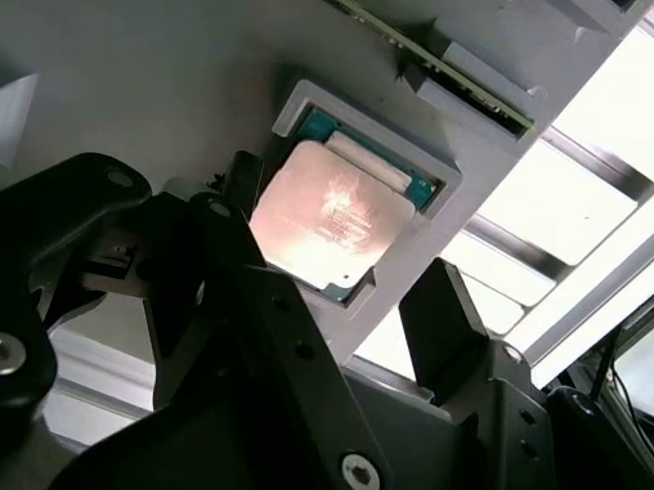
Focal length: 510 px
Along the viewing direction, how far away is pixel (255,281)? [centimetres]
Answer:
around 9.1 centimeters
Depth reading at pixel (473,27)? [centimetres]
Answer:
around 14.5 centimeters
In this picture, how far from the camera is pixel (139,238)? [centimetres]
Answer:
around 10.2 centimeters
